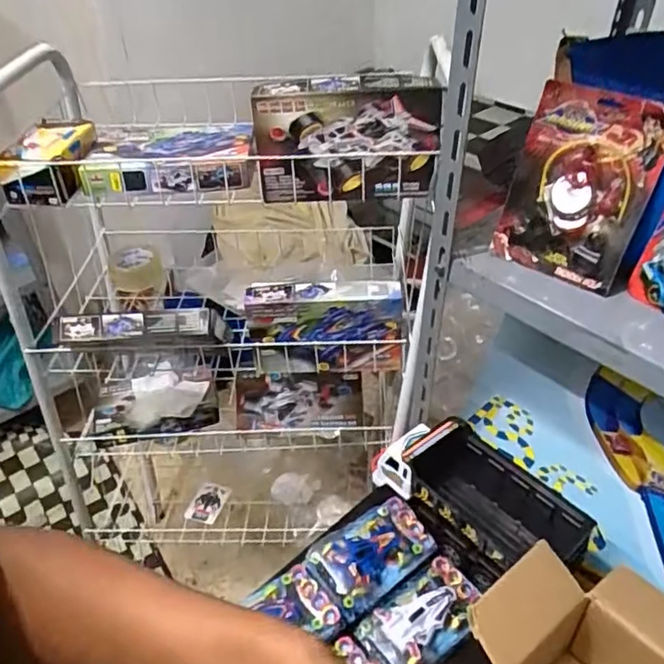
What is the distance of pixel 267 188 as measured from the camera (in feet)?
2.632

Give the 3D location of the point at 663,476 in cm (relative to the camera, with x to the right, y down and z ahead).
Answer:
(47.1, 20.5, 86.2)

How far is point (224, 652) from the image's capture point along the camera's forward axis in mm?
322

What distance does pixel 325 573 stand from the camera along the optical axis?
81.8 cm

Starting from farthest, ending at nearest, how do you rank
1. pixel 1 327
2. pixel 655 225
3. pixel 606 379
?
1. pixel 1 327
2. pixel 606 379
3. pixel 655 225

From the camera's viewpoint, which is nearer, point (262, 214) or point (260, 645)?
point (260, 645)

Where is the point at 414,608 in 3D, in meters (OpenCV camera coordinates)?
(0.110, 0.370, 0.812)

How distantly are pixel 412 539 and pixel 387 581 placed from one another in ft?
0.242

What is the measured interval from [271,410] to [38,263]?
98.4 centimetres

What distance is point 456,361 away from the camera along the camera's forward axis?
5.026 feet

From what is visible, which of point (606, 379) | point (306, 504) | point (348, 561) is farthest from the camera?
point (306, 504)

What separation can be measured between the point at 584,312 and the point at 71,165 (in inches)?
26.88

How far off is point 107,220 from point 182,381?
0.350 m

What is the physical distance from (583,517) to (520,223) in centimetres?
39.4

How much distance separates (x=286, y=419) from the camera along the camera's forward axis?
111.6 centimetres

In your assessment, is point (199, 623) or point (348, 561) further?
point (348, 561)

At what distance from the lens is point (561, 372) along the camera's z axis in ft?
3.072

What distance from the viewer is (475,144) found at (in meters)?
1.995

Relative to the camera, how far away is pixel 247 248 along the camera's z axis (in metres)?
2.079

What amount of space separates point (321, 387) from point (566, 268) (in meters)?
0.533

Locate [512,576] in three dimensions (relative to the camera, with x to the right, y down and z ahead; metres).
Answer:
(0.204, 0.277, 0.686)

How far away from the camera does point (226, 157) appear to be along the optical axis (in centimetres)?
84.8

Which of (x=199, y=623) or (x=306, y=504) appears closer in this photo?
(x=199, y=623)
